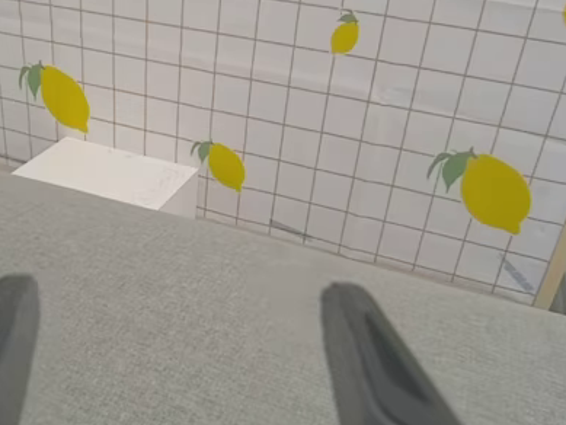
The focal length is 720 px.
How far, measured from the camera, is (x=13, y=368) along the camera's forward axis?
0.301 feet

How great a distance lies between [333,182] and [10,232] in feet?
1.88

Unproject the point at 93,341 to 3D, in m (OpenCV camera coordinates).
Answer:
(-0.086, 0.060, 0.323)

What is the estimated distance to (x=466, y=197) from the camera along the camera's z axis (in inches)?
34.95

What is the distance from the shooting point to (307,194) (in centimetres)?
94.5

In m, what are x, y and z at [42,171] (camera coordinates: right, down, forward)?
(-0.315, -0.055, 0.923)

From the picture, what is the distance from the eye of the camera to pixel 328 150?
0.91 metres

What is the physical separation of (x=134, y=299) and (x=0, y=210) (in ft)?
0.42

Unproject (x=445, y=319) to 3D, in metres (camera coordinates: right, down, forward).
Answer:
(0.082, 0.055, 0.388)

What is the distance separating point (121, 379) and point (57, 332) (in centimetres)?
4.3

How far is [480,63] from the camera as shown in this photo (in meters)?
0.82

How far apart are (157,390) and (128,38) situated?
0.70 meters

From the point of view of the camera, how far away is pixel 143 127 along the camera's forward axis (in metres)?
0.97

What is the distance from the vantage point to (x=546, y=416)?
329mm

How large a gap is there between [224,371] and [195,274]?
0.269 ft

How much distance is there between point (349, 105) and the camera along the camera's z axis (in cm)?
87.8

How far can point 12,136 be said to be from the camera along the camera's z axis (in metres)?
1.05
